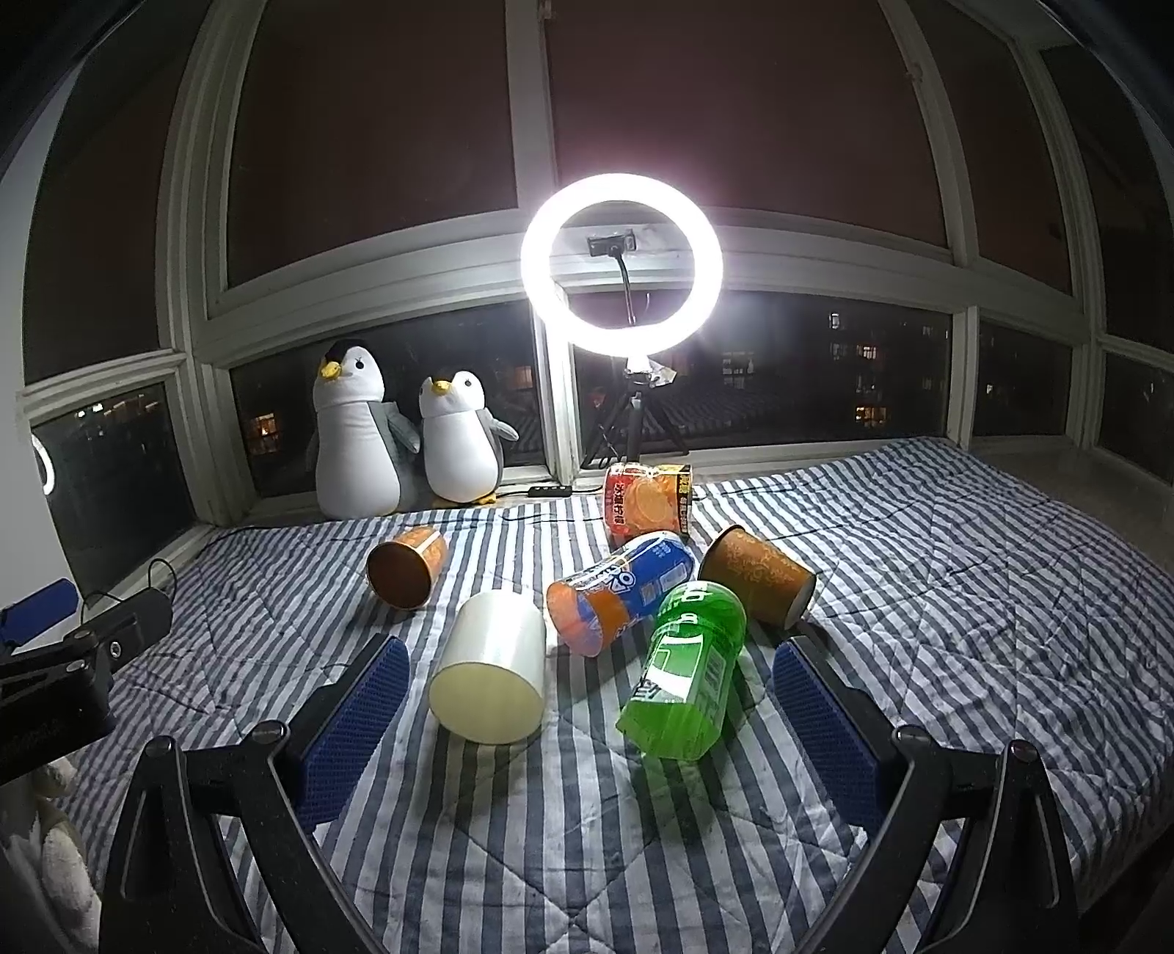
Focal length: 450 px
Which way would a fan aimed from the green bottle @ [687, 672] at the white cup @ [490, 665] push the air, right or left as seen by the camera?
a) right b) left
b
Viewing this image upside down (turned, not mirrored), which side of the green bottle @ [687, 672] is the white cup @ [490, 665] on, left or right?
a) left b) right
b
